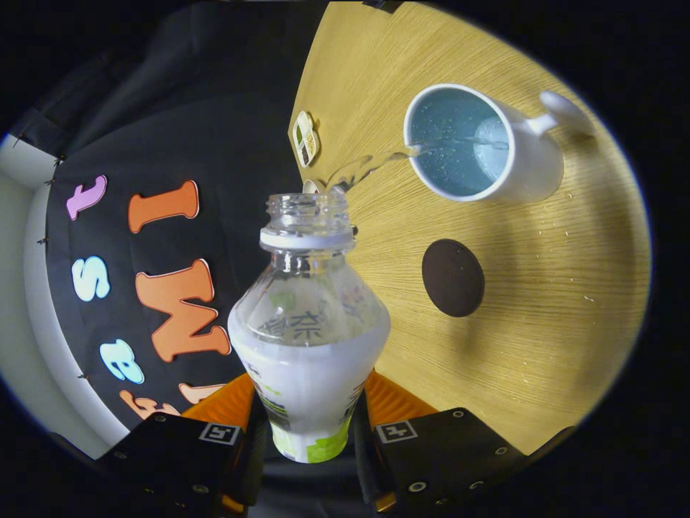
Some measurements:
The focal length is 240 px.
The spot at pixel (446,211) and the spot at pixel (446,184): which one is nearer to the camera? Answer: spot at pixel (446,184)
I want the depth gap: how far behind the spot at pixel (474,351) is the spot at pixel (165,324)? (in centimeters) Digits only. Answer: 31.2
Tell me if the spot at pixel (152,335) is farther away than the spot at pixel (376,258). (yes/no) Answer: Yes.
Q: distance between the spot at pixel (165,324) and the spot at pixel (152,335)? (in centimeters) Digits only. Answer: 8.9
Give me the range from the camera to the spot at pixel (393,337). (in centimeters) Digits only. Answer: 47.0
